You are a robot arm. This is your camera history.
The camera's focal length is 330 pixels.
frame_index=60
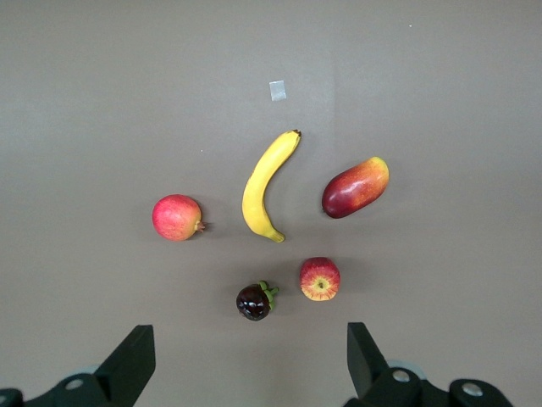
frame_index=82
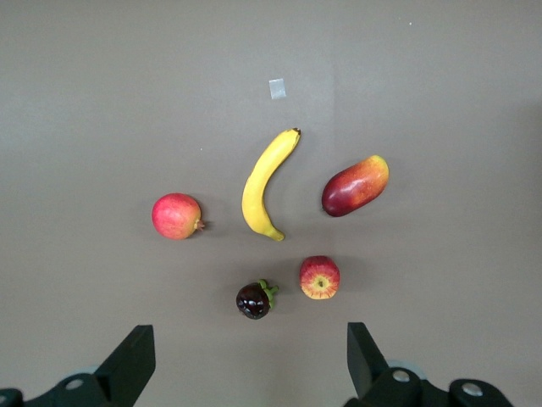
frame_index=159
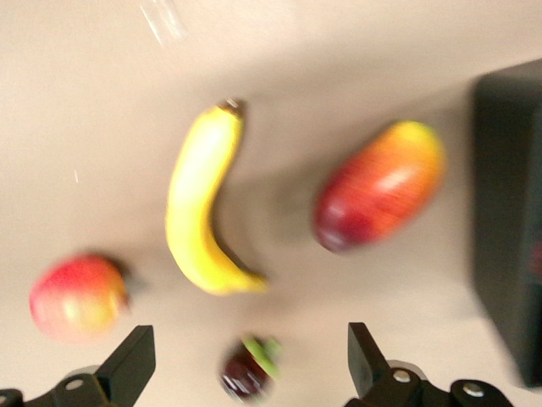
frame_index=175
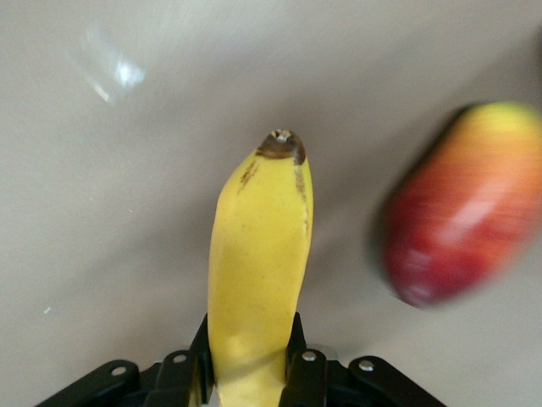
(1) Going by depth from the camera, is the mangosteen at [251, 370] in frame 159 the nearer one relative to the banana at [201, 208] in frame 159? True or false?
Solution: False.
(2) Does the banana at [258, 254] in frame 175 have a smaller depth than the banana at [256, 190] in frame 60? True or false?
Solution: True.
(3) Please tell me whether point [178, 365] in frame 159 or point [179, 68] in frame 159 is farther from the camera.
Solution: Point [178, 365] in frame 159.
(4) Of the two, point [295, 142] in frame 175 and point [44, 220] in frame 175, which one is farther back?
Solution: Point [44, 220] in frame 175.
